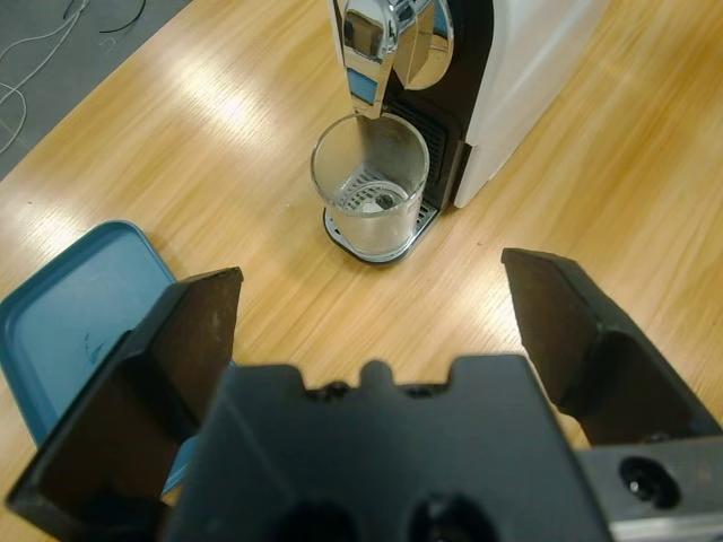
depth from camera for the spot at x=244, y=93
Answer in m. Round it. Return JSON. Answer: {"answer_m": 0.36}
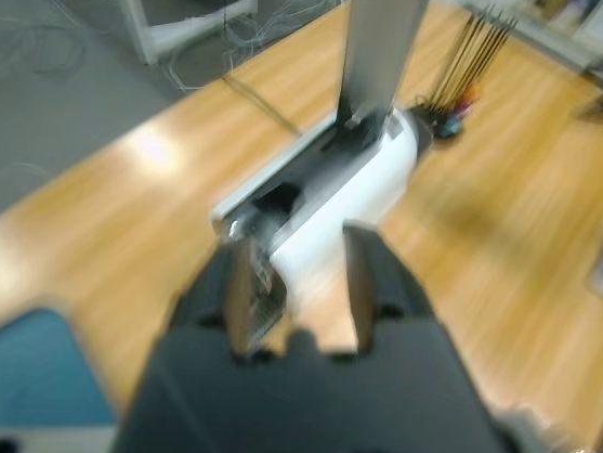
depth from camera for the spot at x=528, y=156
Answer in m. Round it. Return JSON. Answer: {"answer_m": 0.63}
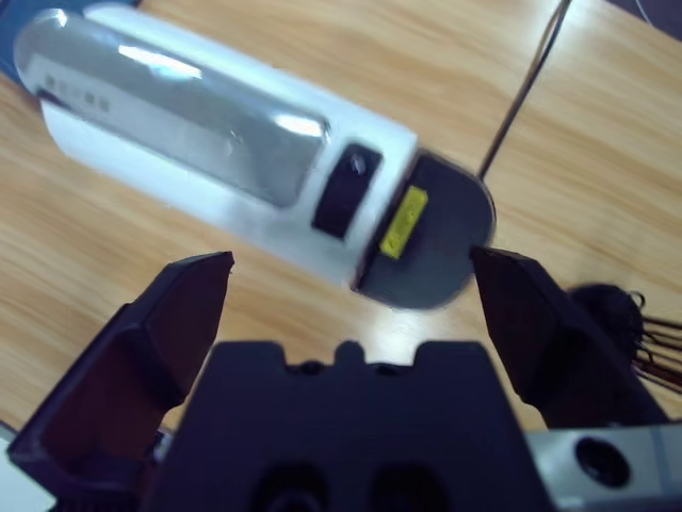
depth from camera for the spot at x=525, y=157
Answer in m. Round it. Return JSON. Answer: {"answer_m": 0.36}
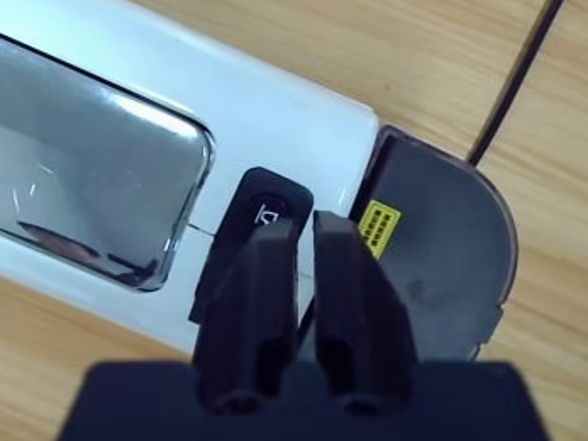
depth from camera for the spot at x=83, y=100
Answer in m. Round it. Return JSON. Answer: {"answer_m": 0.14}
